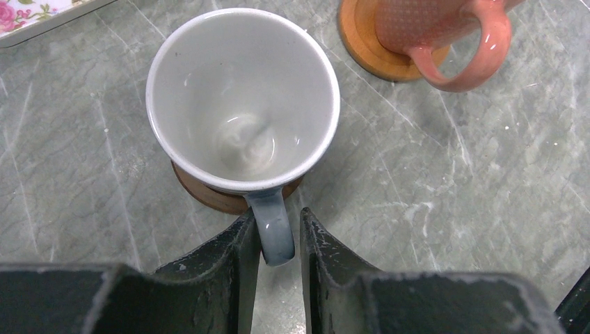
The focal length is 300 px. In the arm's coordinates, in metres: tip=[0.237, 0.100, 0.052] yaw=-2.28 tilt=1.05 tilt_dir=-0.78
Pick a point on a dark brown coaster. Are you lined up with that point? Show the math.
Dark brown coaster: at (228, 203)
Where the gripper would land if lowered vertically: (281, 204)
Gap right in the picture ≈ -0.030 m
Gap up in the picture ≈ 0.002 m
Picture right, in the arm's axes = (cos(yaw), sin(yaw)) = (cos(-2.28), sin(-2.28)) = (-0.651, -0.759)
Picture up, in the arm's axes = (-sin(yaw), cos(yaw)) = (0.759, -0.651)
Move = gap right · picture right + gap up · picture up = -0.030 · (-0.651, -0.759) + 0.002 · (0.759, -0.651) = (0.021, 0.021) m
Goal = tip + move = (0.237, 0.100) + (0.021, 0.021) = (0.258, 0.121) m
Distance to move = √(0.021² + 0.021²) = 0.030 m
Lined up (within 0.02 m)? 0.030 ≥ 0.02, so no
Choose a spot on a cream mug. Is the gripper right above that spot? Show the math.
Cream mug: at (242, 92)
Where the gripper would land if lowered vertically: (281, 204)
Gap right in the picture ≈ -0.021 m
Gap up in the picture ≈ 0.056 m
Picture right, in the arm's axes = (cos(yaw), sin(yaw)) = (cos(-2.28), sin(-2.28)) = (-0.651, -0.759)
Picture up, in the arm's axes = (-sin(yaw), cos(yaw)) = (0.759, -0.651)
Move = gap right · picture right + gap up · picture up = -0.021 · (-0.651, -0.759) + 0.056 · (0.759, -0.651) = (0.056, -0.021) m
Goal = tip + move = (0.237, 0.100) + (0.056, -0.021) = (0.293, 0.079) m
Distance to move = √(0.056² + (-0.021)²) = 0.060 m
Lined up (within 0.02 m)? 0.060 ≥ 0.02, so no
